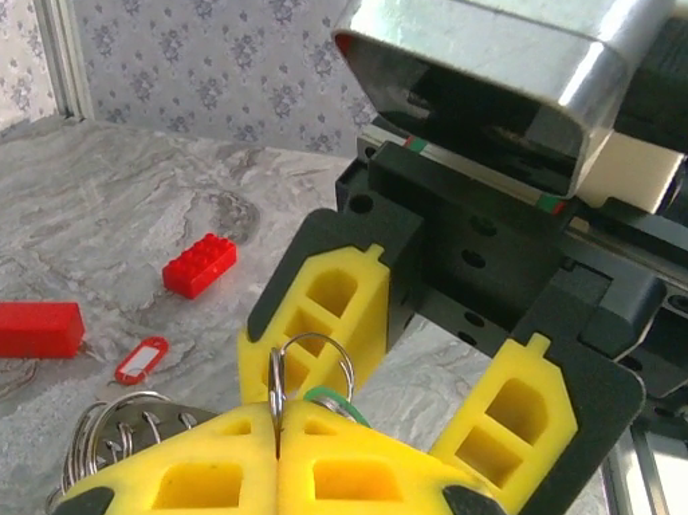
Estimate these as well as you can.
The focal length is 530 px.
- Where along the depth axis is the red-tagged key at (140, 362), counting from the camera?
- Depth: 37 cm.
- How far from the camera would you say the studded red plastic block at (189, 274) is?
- The camera is 43 cm from the studded red plastic block at (189, 274).
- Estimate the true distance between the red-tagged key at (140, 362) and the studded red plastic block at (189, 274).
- Around 9 cm, point to point.
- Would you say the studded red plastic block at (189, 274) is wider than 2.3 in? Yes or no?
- no
